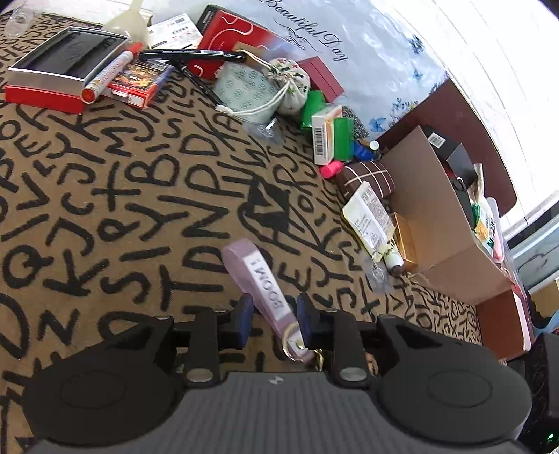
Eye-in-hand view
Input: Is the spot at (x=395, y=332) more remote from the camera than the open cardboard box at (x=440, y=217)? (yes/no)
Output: No
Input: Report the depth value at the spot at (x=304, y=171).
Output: About 30.4 centimetres.
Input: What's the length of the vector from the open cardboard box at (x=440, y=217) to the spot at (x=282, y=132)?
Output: ~24.9 centimetres
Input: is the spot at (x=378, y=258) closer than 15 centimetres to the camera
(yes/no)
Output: No
